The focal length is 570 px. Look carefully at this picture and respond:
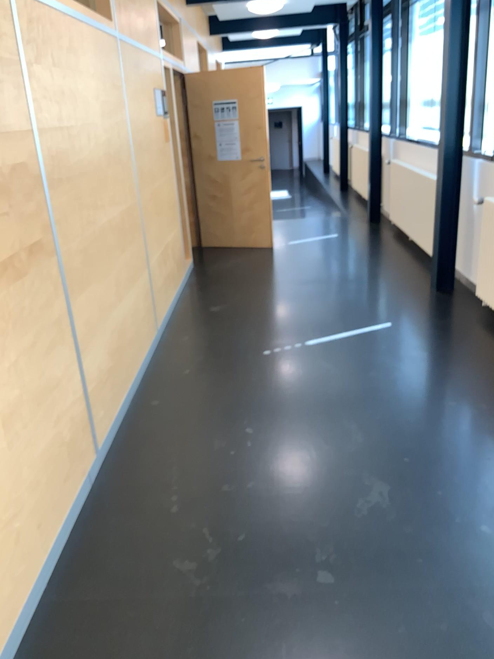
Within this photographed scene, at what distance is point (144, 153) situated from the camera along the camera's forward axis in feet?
14.0

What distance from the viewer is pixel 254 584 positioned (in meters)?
2.02

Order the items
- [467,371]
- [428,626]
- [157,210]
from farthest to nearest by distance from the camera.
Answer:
[157,210] → [467,371] → [428,626]

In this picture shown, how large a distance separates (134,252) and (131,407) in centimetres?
108

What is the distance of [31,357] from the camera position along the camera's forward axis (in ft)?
6.76

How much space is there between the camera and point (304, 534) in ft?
7.34

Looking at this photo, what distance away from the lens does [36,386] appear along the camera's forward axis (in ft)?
6.88

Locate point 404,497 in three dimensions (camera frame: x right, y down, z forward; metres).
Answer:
(0.67, 0.71, 2.40)

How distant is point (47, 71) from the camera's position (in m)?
2.32

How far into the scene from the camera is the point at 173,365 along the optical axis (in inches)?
151

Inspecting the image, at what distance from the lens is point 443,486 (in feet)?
8.05

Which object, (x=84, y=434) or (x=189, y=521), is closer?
(x=189, y=521)

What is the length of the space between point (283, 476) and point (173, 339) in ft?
6.24

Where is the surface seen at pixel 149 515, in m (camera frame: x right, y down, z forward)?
(-0.41, 0.79, 2.40)

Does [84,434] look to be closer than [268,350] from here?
Yes

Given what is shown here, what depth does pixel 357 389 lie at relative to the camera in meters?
3.35

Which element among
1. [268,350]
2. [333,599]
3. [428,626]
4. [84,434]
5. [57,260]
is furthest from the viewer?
[268,350]

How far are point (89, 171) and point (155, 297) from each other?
1709 millimetres

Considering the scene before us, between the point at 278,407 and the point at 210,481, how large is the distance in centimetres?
75

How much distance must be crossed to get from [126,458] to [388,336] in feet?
7.02

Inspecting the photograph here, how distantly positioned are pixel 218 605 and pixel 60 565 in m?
0.66

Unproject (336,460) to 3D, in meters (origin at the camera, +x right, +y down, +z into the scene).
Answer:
(0.42, 0.62, 2.69)

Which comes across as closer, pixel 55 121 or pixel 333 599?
pixel 333 599
